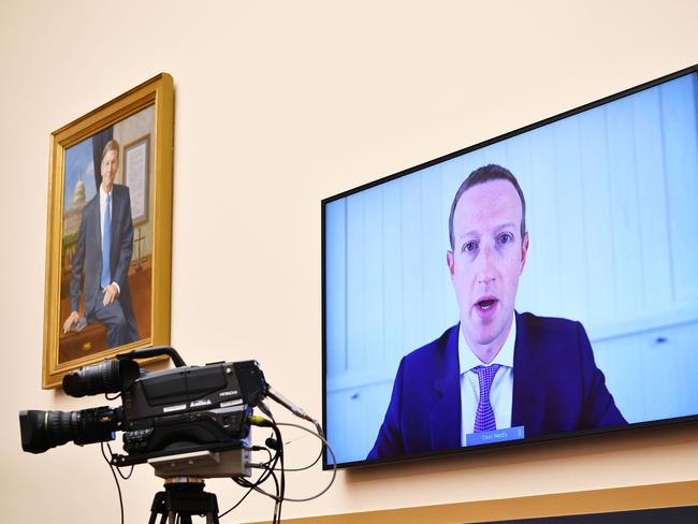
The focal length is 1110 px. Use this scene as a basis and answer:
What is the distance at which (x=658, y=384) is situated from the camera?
2.19 metres

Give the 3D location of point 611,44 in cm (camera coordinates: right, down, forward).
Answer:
(59, -49, 248)

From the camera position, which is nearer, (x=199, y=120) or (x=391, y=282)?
(x=391, y=282)

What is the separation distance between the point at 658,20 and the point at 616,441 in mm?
907

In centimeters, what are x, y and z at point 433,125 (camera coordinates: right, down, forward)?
(22, -35, 285)

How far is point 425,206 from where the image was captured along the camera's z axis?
2.74 metres

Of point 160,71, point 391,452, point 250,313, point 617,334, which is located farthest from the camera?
point 160,71

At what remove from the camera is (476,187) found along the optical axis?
8.61ft

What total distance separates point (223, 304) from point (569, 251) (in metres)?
1.29

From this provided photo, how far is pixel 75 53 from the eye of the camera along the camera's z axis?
4320mm

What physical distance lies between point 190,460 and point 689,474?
964 millimetres

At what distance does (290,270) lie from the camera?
124 inches

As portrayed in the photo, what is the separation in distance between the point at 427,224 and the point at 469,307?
0.25m

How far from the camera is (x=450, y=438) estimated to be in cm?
256

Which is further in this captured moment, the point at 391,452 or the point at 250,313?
the point at 250,313

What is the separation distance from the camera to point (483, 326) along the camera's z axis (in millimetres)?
2559

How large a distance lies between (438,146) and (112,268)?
1.42m

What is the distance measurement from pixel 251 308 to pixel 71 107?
1469 millimetres

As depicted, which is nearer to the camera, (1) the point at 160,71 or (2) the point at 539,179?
(2) the point at 539,179

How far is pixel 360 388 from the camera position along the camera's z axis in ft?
9.19

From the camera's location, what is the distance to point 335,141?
122 inches

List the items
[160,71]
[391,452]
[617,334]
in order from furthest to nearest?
[160,71]
[391,452]
[617,334]

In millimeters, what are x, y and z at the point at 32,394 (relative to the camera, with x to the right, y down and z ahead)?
(-1156, 485, 4051)
